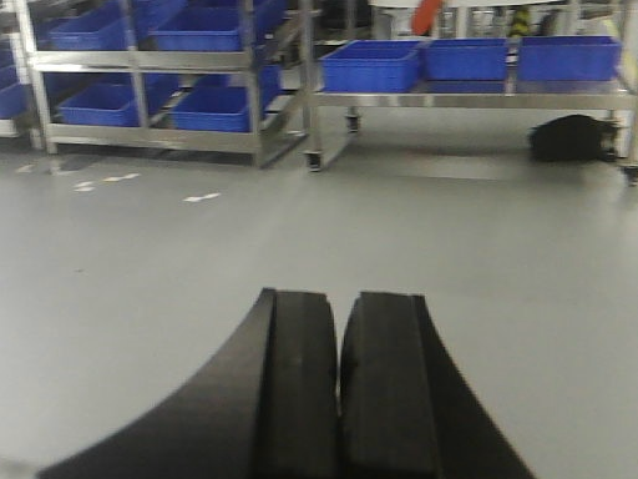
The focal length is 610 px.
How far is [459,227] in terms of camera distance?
7.516ft

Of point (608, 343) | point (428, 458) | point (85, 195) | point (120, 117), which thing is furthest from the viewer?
point (120, 117)

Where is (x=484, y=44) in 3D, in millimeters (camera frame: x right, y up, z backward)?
(812, 958, -2964)

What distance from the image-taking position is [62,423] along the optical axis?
1535 millimetres

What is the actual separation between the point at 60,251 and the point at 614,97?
2.25 meters

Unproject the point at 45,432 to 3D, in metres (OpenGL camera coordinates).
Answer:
(-0.649, -0.456, -1.513)

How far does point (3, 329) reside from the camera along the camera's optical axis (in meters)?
1.88

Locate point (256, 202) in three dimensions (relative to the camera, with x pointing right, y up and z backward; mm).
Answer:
(-267, 158, -2627)

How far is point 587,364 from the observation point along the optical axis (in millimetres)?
1558

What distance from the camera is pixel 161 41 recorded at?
3.02 meters

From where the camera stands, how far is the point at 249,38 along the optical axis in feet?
9.32

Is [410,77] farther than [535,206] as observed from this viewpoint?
Yes

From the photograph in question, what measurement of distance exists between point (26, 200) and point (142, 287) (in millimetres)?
1079

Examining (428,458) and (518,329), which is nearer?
(428,458)

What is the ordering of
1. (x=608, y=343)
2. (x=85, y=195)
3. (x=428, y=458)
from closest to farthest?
(x=428, y=458) → (x=608, y=343) → (x=85, y=195)

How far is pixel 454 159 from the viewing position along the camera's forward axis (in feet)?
9.71

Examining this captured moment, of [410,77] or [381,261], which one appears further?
[410,77]

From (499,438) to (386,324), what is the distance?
0.084 ft

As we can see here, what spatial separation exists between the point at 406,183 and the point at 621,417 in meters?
1.48

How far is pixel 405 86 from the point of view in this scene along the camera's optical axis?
2.79 metres

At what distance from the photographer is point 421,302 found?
115mm

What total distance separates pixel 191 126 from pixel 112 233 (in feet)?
3.10

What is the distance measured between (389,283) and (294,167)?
1.18m
